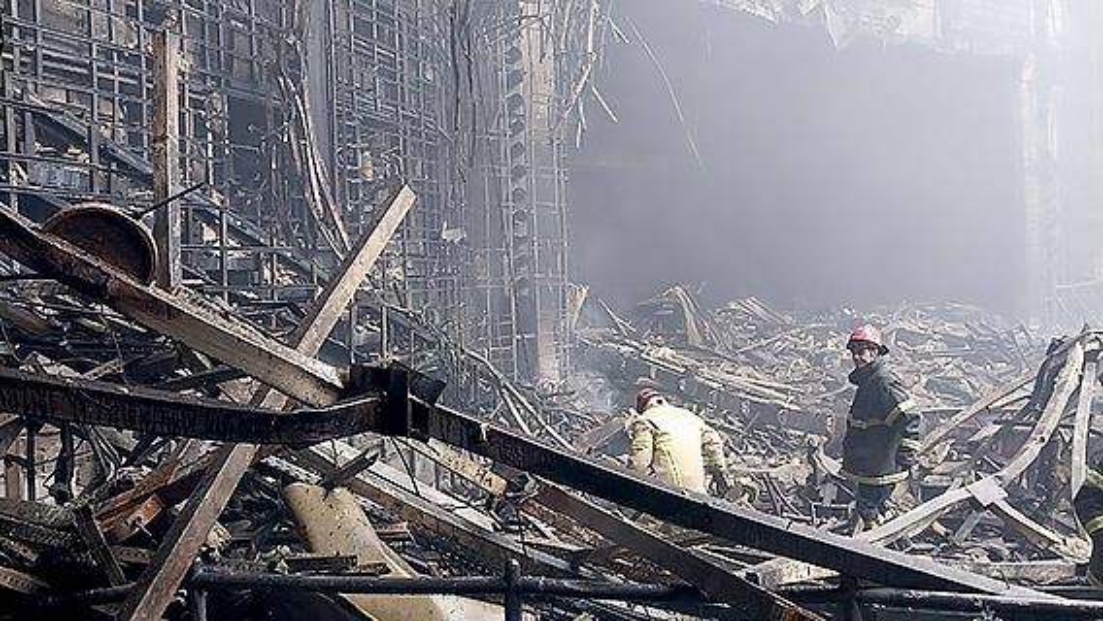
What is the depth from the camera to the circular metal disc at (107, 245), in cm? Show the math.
Edge pixels: (46, 219), (156, 275)
True size across the view ≈ 30.8 cm
Apparent size = √((156 − 46)² + (275 − 219)²) = 123 px
Focal length ≈ 960 px
Distance from the camera = focal length × true size ÷ apparent size = 960 × 30.8 ÷ 123 = 240.4 cm
